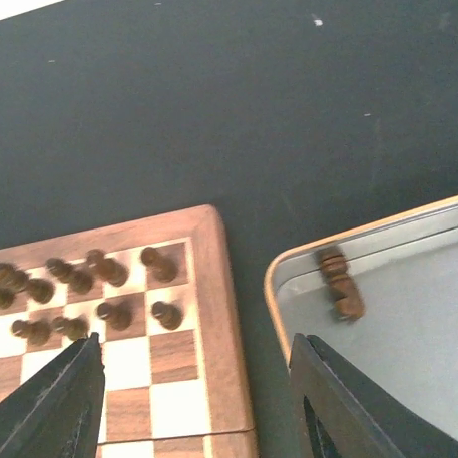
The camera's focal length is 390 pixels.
wrist camera vertical offset from the gripper's centerline to the board seen at (x=176, y=396)
120 mm down.
What is the forward (approach-axis) distance from the jaw tips to the dark pawn seen at (x=167, y=315)?
113 mm.
Identify whether the metal tray seen at (x=431, y=265) is left or right of the gripper in the image.
Right.
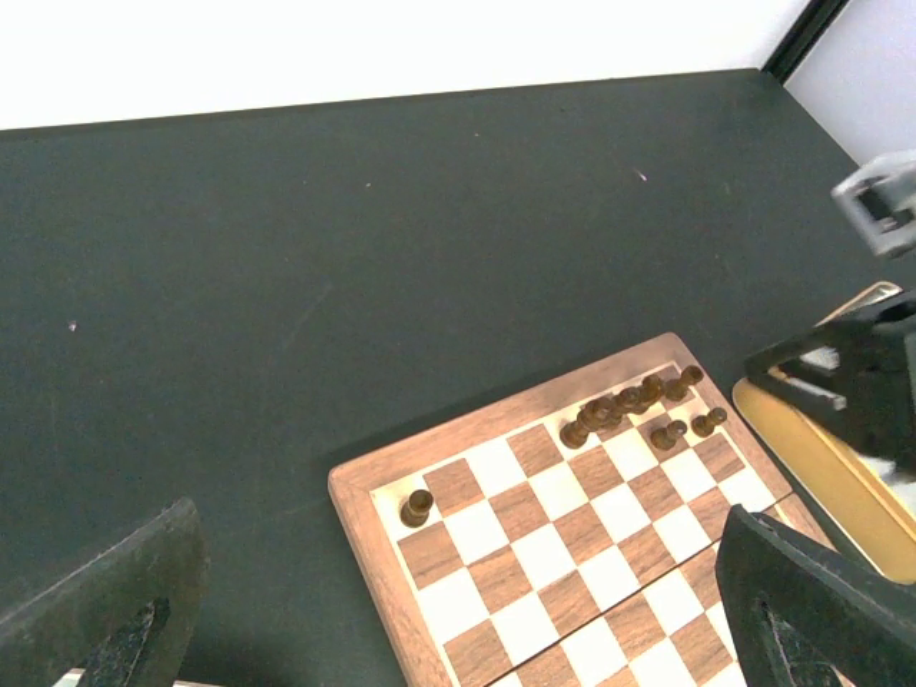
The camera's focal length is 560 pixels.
wrist camera vertical offset from the gripper's centerline to the board seen at (x=558, y=564)
190 mm down.
What is the forward (approach-axis) distance from the jaw tips to the board seen at (x=558, y=564)?
174 mm.
Identify whether the board seen at (x=558, y=564) is left or right of the gripper in the image.
Right.
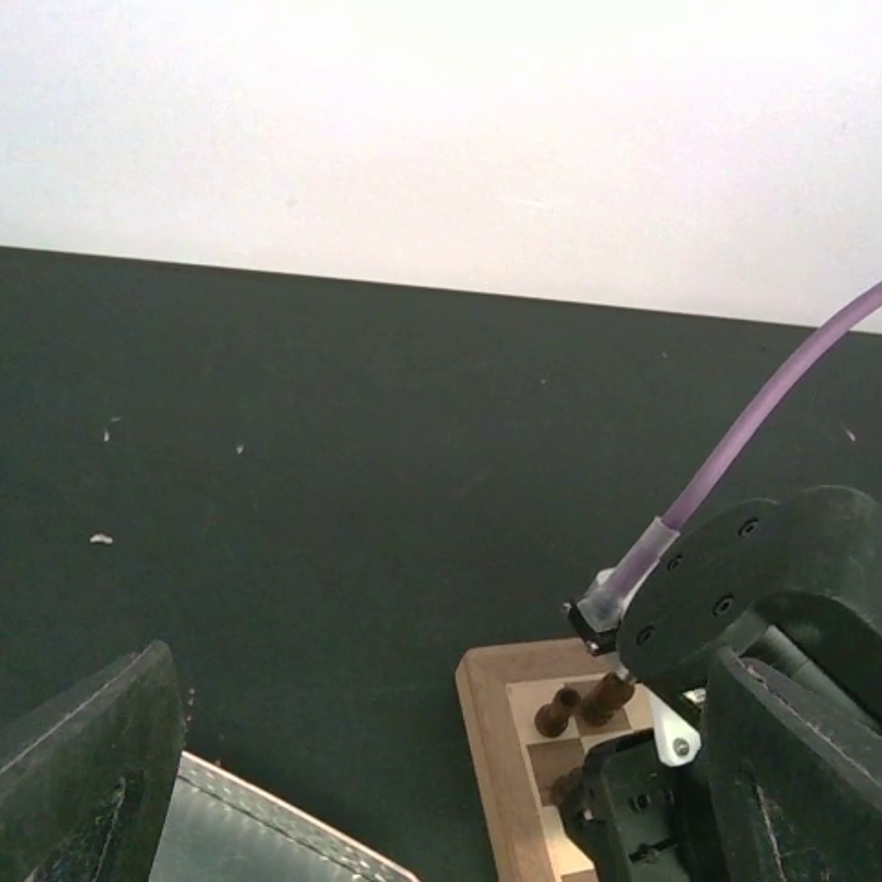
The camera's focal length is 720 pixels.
What is the forward (approach-axis) distance from the jaw tips to the board seen at (x=504, y=680)?
223 mm.
Identify whether the board seen at (x=504, y=680) is left or right of the gripper in the image.
Right.
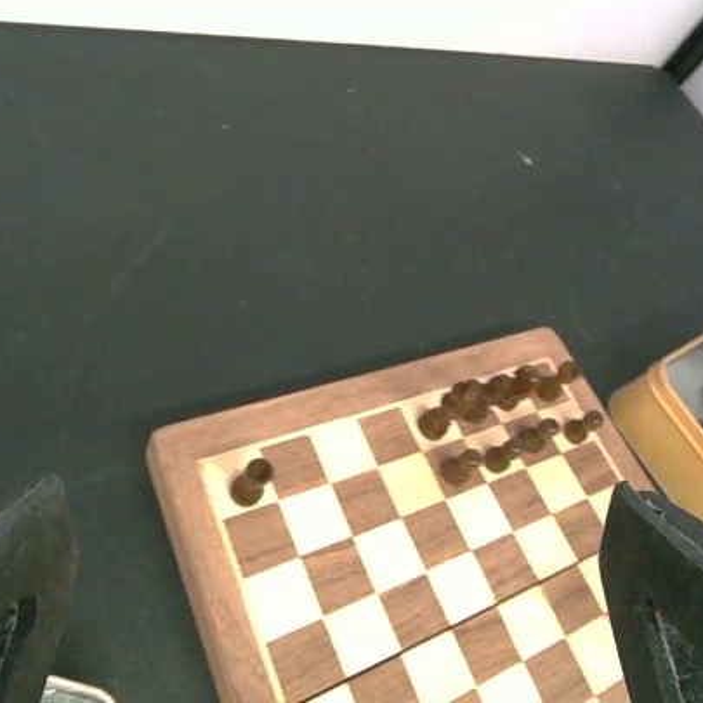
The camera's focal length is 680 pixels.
What is the forward (approach-axis) distance from the jaw tips to the board seen at (x=374, y=580)?
174 mm.
Identify whether the board seen at (x=374, y=580) is left or right of the gripper in the image.
Right.
